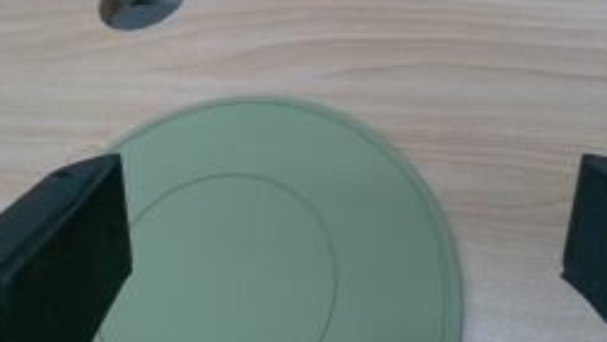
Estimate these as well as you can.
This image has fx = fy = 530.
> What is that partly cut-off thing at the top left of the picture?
It looks like a round, grey, metallic-looking ring or hole, cut off by the top edge.
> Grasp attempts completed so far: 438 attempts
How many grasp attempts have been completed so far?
So far, 438 grasp attempts have been completed.
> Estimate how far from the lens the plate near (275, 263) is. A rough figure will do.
180 millimeters.
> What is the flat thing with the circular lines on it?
A green plate or mat
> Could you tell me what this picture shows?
A round green plate or mat lies on a light wood-grain surface, with dark gripper fingers at the left and right edges and part of a grey round object at the top.
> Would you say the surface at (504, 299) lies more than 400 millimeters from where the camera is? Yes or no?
No.
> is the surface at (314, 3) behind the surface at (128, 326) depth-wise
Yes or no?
Yes.
